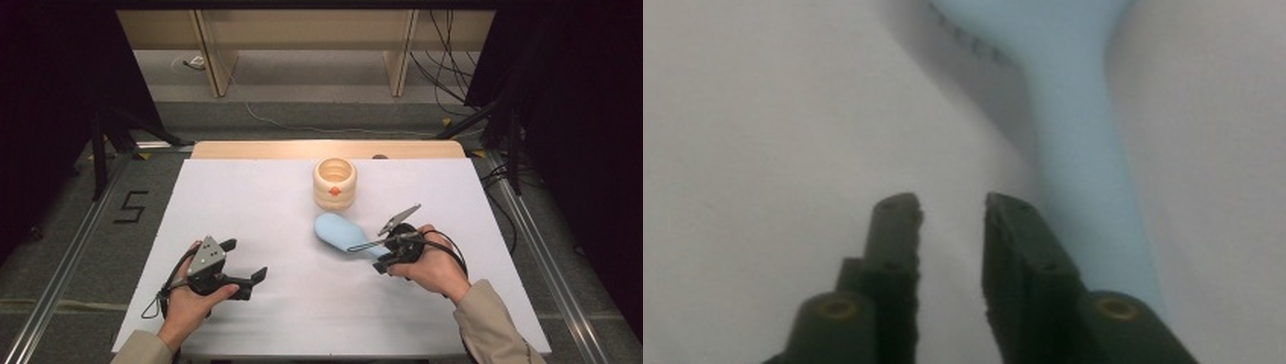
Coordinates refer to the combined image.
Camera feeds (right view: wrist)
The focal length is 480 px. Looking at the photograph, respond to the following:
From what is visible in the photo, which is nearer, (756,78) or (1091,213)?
(1091,213)

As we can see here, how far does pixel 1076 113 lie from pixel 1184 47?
57mm

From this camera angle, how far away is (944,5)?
135 millimetres

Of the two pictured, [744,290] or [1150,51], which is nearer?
[744,290]

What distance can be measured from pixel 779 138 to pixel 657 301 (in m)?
0.066

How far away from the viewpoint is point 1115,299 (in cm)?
7.4

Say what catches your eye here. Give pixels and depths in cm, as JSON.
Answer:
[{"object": "handle", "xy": [1085, 181], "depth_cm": 13.3}]

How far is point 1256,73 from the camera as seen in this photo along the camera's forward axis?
0.538ft

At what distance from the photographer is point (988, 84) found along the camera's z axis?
0.162 meters

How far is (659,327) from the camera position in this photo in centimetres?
14.0

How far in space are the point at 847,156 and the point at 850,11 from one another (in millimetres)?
53

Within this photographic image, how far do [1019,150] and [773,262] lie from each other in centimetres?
8.7

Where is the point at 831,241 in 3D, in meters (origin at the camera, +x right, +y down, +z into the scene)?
(-0.043, 0.019, 0.149)

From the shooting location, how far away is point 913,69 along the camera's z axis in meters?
0.163

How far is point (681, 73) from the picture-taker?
160 millimetres

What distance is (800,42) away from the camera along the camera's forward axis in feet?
0.539

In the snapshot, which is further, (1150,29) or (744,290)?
(1150,29)

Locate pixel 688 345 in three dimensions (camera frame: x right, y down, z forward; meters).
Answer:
(-0.087, 0.052, 0.139)
